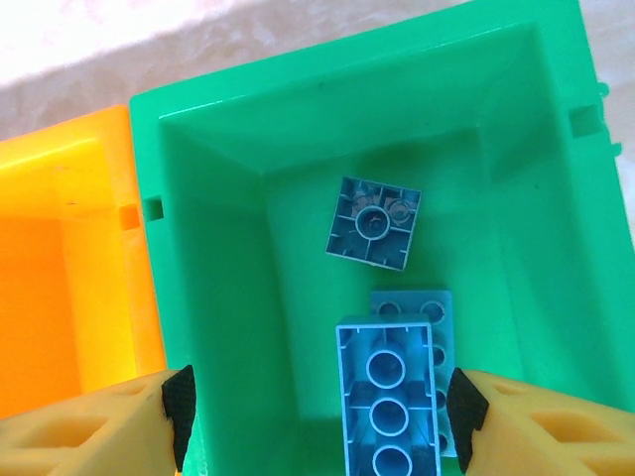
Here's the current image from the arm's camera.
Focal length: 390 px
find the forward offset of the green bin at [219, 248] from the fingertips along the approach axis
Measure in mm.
Around 51 millimeters to go.
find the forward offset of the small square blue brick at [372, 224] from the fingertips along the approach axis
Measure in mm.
Around 71 millimeters to go.
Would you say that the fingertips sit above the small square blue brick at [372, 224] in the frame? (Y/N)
N.
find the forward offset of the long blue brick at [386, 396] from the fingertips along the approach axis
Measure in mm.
Around 25 millimeters to go.
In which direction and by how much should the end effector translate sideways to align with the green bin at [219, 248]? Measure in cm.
About 3.4 centimeters left.
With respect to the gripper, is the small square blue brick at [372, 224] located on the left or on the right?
The small square blue brick at [372, 224]? right.
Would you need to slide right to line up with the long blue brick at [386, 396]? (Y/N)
Y
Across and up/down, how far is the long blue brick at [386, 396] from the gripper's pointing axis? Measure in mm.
Shift 22 millimeters right and 30 millimeters down.
